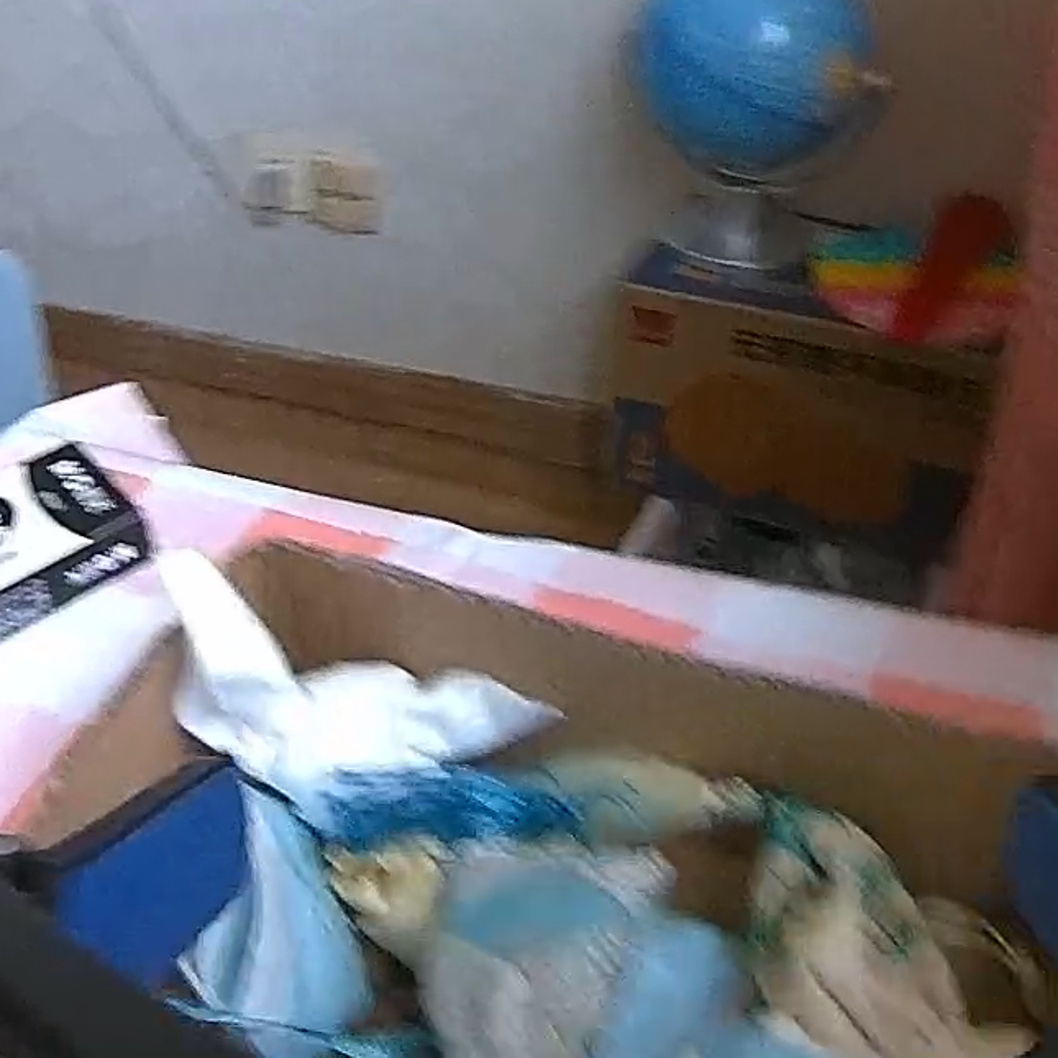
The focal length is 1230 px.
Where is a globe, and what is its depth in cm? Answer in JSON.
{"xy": [753, 50], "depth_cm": 90.0}
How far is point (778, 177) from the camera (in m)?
1.01
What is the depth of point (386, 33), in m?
1.20
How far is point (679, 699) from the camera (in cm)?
28.9
